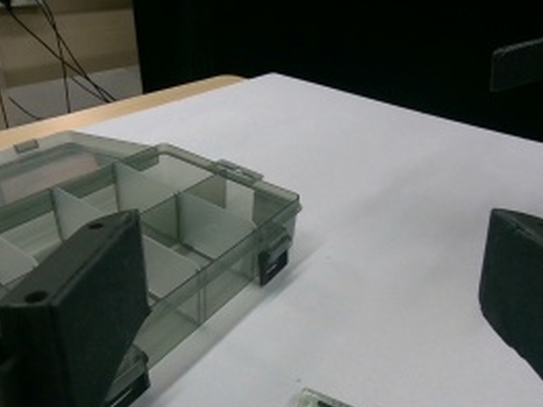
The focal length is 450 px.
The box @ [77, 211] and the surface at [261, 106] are 0.34 m apart.
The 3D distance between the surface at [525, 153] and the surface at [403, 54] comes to 0.48 m.
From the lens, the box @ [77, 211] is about 0.28 m away.
